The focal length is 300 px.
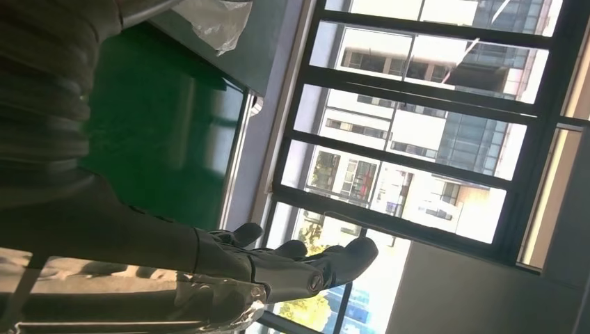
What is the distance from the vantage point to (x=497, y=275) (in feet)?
6.567

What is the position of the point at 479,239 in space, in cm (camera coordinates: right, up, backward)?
(143.0, -53.0, -229.0)

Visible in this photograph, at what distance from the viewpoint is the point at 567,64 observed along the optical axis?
2.089 metres

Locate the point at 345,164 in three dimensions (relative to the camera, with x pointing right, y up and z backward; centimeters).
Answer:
(46.6, 5.8, -273.0)

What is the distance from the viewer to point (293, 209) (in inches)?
112.15

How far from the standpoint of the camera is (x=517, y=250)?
212.0 cm

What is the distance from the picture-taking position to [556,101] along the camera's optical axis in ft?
6.906

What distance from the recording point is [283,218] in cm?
286.9

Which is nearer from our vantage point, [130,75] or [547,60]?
[130,75]

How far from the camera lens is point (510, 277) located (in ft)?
6.480

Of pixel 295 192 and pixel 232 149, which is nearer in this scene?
pixel 232 149

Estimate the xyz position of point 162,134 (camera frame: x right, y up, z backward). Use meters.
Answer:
(-0.217, 0.060, -0.492)

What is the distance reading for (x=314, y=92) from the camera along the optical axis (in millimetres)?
2807

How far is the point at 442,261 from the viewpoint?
7.036 feet

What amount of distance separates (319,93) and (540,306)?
2.290 metres

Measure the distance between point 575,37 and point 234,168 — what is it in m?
2.655

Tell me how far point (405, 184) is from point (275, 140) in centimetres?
115.6

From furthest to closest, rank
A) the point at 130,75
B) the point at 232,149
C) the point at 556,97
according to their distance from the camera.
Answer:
the point at 556,97, the point at 232,149, the point at 130,75

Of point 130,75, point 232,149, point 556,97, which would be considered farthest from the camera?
point 556,97

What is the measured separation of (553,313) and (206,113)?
7.924 ft

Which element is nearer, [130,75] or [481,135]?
[130,75]

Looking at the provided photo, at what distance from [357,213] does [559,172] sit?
143.9 centimetres

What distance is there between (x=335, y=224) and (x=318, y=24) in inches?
69.98
